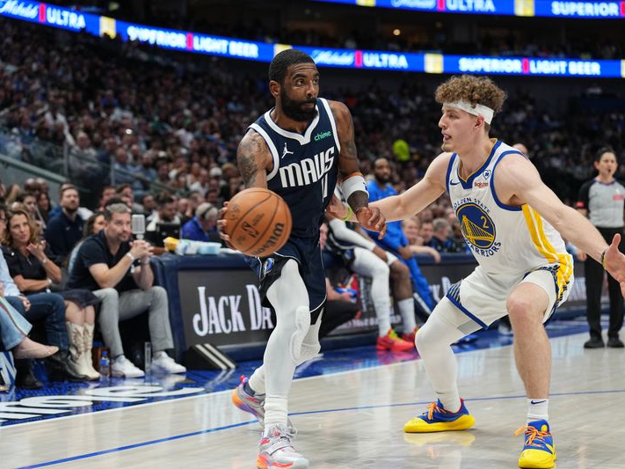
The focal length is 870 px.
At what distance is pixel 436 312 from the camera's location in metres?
4.83

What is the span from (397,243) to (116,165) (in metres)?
5.52

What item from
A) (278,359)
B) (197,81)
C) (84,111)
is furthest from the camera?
(197,81)

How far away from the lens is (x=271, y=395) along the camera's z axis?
14.0 feet

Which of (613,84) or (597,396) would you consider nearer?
(597,396)

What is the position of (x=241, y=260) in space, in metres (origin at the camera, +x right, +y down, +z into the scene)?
(-0.70, 0.26, 8.60)

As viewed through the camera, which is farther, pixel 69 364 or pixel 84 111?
pixel 84 111

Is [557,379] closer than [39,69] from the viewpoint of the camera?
Yes

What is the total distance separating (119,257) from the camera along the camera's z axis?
301 inches

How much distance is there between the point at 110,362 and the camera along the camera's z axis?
24.5ft

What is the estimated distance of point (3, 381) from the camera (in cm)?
674

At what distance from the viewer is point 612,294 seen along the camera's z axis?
9517mm

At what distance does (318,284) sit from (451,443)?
1.10m

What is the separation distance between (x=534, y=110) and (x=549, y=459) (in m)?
32.4

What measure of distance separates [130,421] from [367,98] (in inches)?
1075

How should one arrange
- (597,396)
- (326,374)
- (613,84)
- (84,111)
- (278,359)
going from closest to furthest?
(278,359), (597,396), (326,374), (84,111), (613,84)

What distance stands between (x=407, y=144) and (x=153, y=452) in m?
25.7

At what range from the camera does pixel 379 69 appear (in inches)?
1316

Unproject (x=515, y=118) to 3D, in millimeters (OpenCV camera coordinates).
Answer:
(7861, -4492, 33935)

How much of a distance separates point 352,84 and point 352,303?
24.8 m

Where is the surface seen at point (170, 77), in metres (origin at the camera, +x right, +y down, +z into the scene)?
(-3.82, -4.22, 23.58)

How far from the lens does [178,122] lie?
802 inches

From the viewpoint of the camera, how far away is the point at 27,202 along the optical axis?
9189 mm
